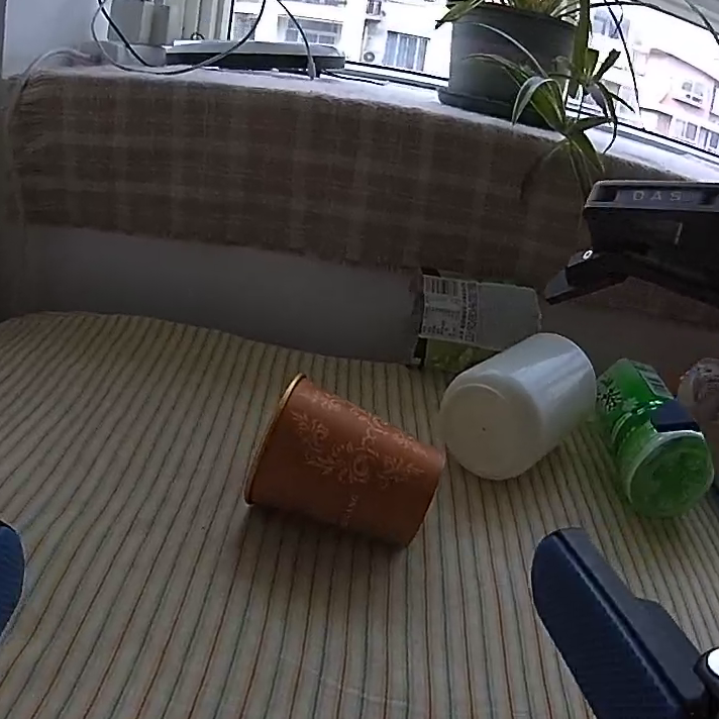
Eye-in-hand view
direction to move the orange paper cup seen at [343, 463] to reach the potted plant seen at [512, 38], left or right: right
Along the camera's depth axis, the orange paper cup seen at [343, 463] relative to the potted plant seen at [512, 38] is closer.
Vertical direction in the photo, the orange paper cup seen at [343, 463] to the potted plant seen at [512, 38]: up.
